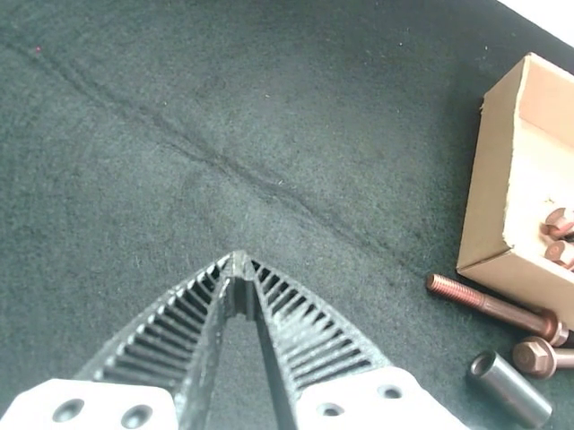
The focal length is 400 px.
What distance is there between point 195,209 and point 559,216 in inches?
9.30

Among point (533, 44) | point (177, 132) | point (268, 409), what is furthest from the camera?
point (533, 44)

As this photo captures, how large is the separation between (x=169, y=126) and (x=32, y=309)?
122 mm

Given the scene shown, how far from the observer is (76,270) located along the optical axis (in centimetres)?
18.8

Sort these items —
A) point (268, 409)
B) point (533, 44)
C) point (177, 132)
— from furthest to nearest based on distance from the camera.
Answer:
point (533, 44) > point (177, 132) > point (268, 409)

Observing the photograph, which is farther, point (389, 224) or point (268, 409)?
point (389, 224)

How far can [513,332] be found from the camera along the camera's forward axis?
0.228 meters

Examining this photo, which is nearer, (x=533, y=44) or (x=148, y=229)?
(x=148, y=229)

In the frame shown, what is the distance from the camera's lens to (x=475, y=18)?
39.5cm

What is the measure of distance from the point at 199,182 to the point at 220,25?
0.141 meters

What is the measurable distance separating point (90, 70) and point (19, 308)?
0.484 feet

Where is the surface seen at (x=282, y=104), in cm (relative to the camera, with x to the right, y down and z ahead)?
(-0.4, -7.5, 27.5)

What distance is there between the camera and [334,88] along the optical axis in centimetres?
29.5

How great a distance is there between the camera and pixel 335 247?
0.745 ft

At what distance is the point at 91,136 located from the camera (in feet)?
0.745

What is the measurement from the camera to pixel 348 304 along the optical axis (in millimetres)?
213

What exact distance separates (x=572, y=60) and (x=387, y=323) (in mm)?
362

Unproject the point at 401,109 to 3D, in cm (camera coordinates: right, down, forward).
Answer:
(8.4, -7.8, 30.1)

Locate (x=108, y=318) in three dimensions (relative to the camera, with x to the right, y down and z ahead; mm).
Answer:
(-79, 46, 180)

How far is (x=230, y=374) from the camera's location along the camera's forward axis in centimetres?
18.0

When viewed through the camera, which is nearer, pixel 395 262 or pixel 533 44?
pixel 395 262

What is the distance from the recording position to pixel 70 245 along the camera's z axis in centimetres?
19.3

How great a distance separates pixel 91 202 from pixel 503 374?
0.220 m
